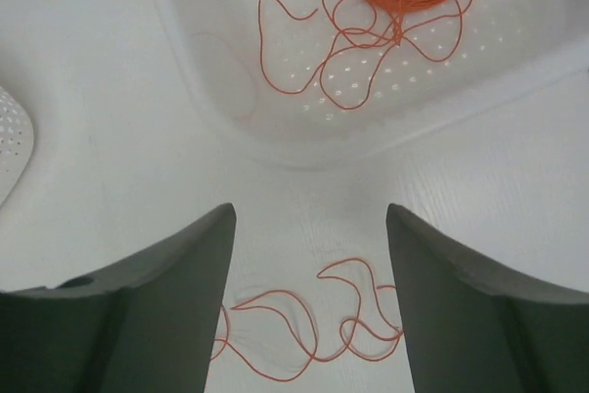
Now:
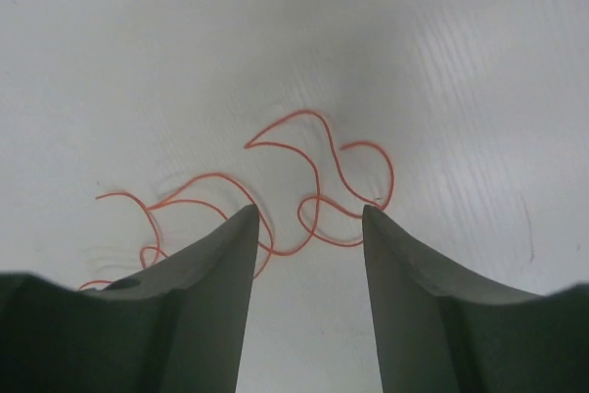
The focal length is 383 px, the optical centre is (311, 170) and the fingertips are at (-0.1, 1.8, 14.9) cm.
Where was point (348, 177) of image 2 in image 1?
[381, 307]
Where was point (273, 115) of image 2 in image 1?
[334, 257]
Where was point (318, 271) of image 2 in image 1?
[346, 378]
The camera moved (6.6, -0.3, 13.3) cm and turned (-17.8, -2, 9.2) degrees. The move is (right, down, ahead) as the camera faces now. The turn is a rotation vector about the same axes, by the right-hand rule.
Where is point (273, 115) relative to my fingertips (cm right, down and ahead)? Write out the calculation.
In image 1: (334, 257)
Lens distortion: small
Corrected for the turn = (334, 257) rotated by (17.8, 2, -9.2) degrees = (351, 131)
Shift in x = 351 - 273 = 78 px
Pixels from centre = 351 - 311 = 40 px
Depth = (focal length × move right - pixels from centre × move ahead) / shift = (383 × 6.6 - 40 × 13.3) / 78 = (2527.8 - 532) / 78 = 1995.8 / 78 = 25.6 cm
Right of the camera = (x - centre x) × depth / focal length = (273 - 311) × 25.6 / 383 = -2.5 cm
Down from the camera = (y - centre y) × depth / focal length = (115 - 170) × 25.6 / 383 = -3.7 cm
Offset = (right, down, depth) - fingertips = (-2.5, -3.7, 25.6) - (-0.1, 1.8, 14.9) = (-2.4, -5.5, 10.7) cm
Between the fingers? no
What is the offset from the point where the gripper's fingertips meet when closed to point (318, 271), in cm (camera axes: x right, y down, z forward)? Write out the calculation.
In image 1: (346, 378)
Lens distortion: small
Corrected for the turn = (346, 378) rotated by (17.8, 2, -9.2) degrees = (376, 235)
Shift in x = 376 - 318 = 58 px
Pixels from centre = 376 - 311 = 65 px
Depth = (focal length × move right - pixels from centre × move ahead) / shift = (383 × 6.6 - 65 × 13.3) / 58 = (2527.8 - 864.5) / 58 = 1663.3 / 58 = 28.7 cm
Right of the camera = (x - centre x) × depth / focal length = (318 - 311) × 28.7 / 383 = 0.5 cm
Down from the camera = (y - centre y) × depth / focal length = (271 - 170) × 28.7 / 383 = 7.6 cm
Offset = (right, down, depth) - fingertips = (0.5, 7.6, 28.7) - (-0.1, 1.8, 14.9) = (0.6, 5.8, 13.8) cm
Between the fingers? no
